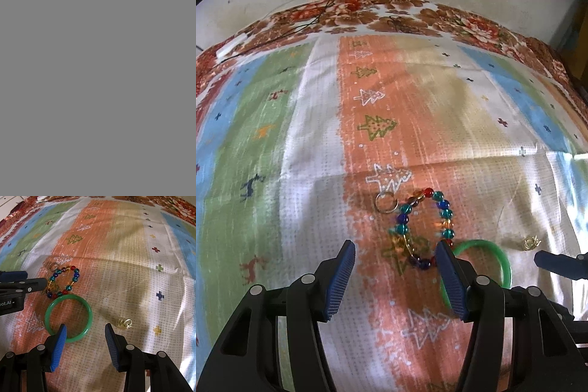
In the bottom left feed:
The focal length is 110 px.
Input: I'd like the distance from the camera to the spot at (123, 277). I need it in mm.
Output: 180 mm
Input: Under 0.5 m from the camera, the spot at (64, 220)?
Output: yes
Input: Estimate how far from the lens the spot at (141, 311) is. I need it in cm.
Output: 15.3 cm
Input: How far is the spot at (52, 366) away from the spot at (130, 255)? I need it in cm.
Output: 21.1 cm
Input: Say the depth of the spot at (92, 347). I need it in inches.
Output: 5.3 in
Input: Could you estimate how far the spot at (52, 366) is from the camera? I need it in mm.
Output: 58 mm
